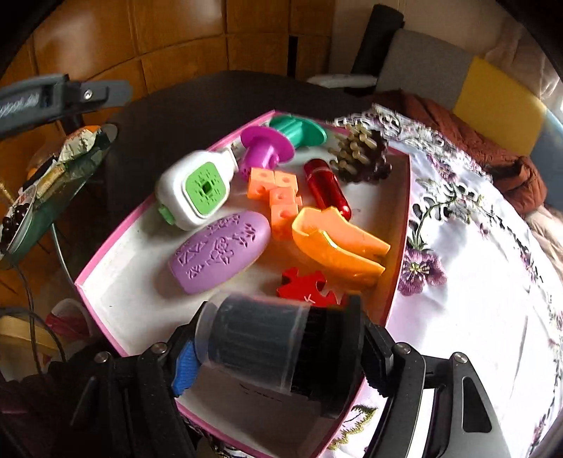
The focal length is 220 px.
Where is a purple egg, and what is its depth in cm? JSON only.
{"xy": [222, 254], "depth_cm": 12.7}
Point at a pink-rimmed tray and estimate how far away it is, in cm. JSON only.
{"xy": [116, 247], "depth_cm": 13.4}
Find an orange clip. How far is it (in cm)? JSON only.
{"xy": [337, 247], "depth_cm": 12.6}
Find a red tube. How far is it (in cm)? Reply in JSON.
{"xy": [327, 187], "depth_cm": 17.0}
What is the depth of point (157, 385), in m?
0.053
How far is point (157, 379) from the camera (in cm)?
5.5
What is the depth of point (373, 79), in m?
0.696
